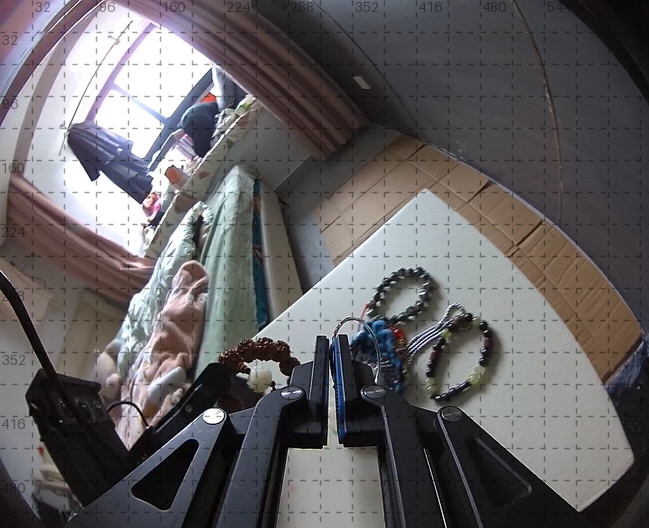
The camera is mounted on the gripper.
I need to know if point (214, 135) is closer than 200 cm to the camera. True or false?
True.
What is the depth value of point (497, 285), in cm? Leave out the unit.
17.5
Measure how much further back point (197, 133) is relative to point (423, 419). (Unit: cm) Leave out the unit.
141.5
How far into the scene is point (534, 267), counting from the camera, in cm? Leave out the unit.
49.6
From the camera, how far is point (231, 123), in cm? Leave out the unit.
137.7
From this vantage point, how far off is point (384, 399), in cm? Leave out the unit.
7.4
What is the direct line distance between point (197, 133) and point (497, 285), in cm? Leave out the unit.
206.5
